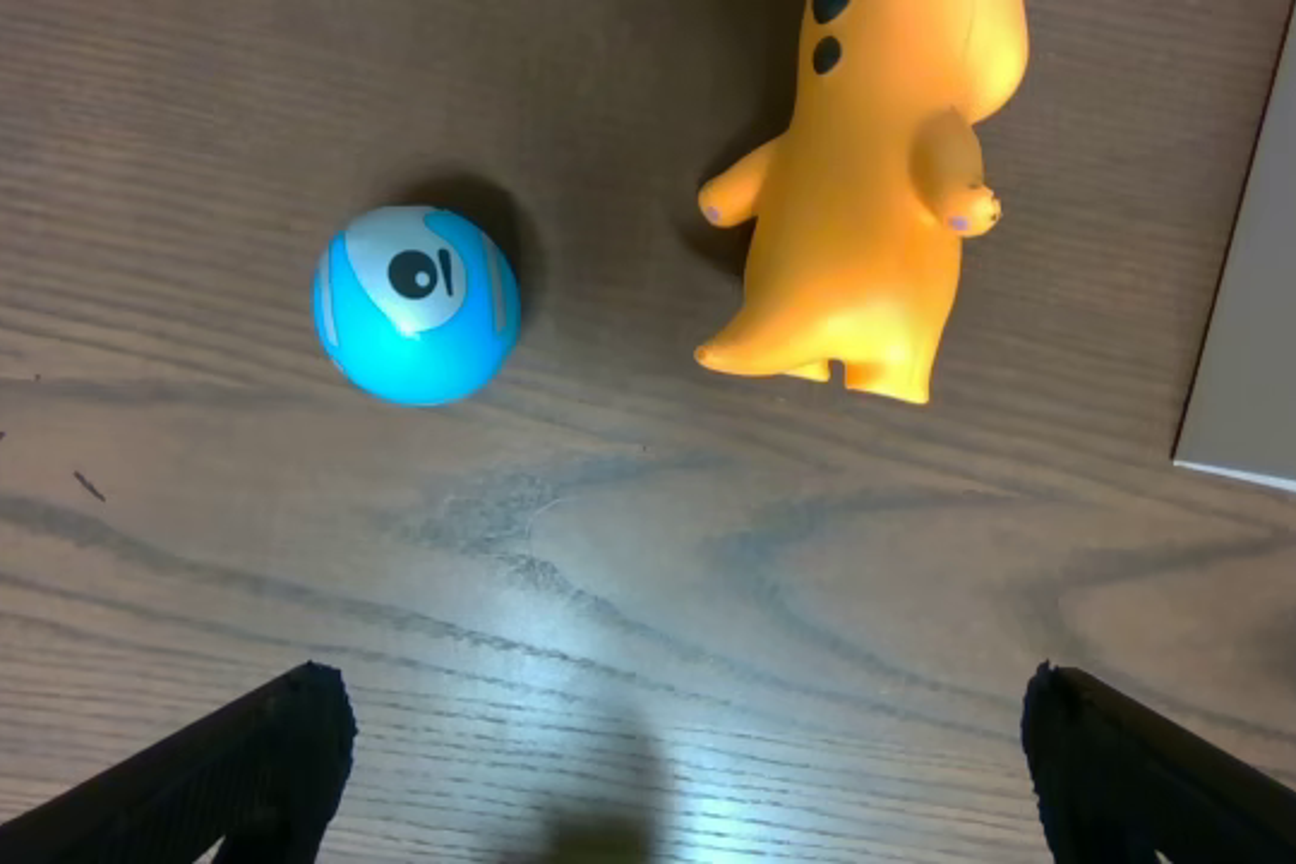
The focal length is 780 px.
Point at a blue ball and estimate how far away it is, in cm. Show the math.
Location: (416, 289)
Endpoints: (313, 306), (519, 306)
Apparent size = 519 - 313 = 206 px
True size ~ 5.6 cm
Depth = focal length * true size / apparent size = 780 * 5.6 / 206 = 21.2 cm
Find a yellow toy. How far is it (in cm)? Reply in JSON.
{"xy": [862, 190], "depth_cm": 20.9}
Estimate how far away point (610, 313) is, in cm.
26.8
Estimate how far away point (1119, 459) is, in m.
0.282
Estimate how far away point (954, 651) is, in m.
0.284
